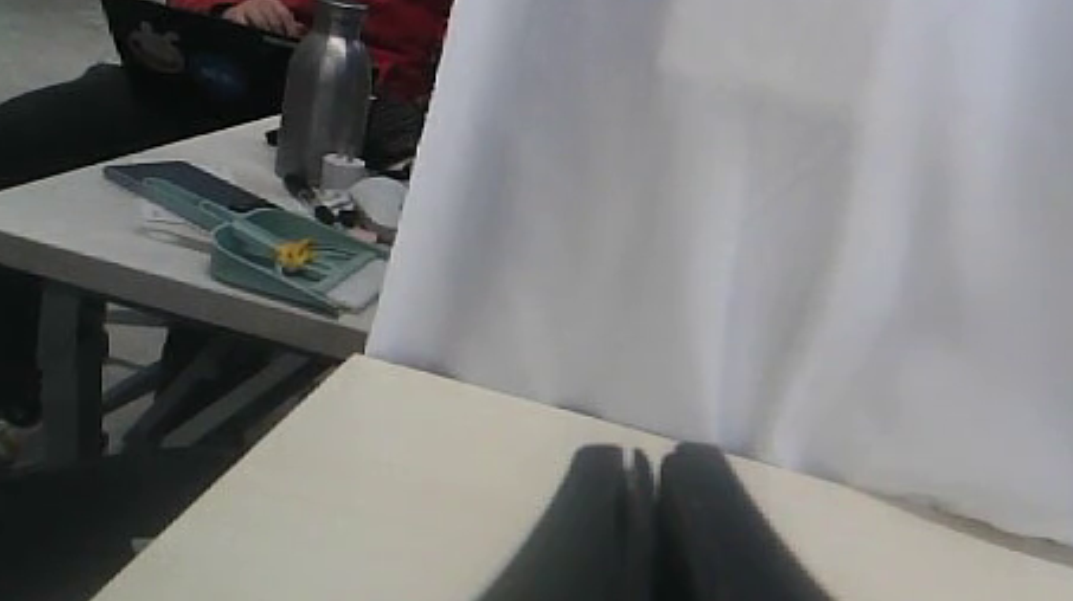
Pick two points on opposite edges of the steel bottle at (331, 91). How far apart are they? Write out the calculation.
True size ≈ 6.6 cm
Opposite edges: (288, 85), (368, 96)
Size in pixels = √((368 - 288)² + (96 - 85)²) = 81 px
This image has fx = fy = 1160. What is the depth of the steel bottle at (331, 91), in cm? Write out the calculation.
Distance from the camera = focal length · true size / size in pixels = 1160 · 6.6 / 81 = 94.5 cm
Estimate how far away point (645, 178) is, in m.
0.635
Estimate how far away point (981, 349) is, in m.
0.634
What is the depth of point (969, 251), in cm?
61.9
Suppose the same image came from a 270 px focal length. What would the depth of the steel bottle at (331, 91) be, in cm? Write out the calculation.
Distance from the camera = focal length · true size / size in pixels = 270 · 6.6 / 81 = 22.0 cm
